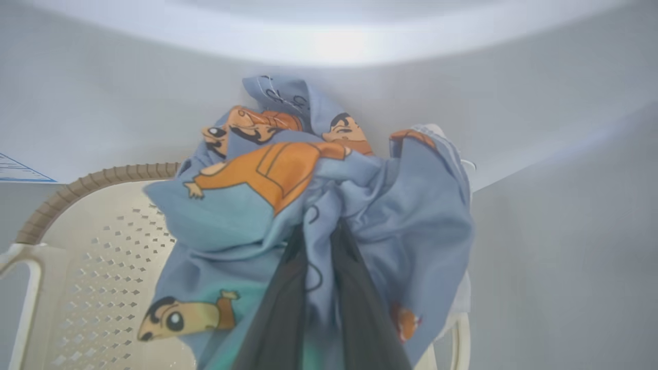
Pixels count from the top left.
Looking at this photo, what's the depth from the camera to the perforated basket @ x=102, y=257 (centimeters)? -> 20.9 centimeters or so.
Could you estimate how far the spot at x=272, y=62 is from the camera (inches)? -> Around 5.4 inches.
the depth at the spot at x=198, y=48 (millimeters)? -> Its depth is about 127 millimeters.
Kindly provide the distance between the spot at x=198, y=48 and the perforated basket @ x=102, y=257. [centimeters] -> I'd say 20.2 centimeters.
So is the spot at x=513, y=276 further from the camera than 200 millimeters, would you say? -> yes
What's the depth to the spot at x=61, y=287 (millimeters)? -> Roughly 175 millimeters from the viewpoint.
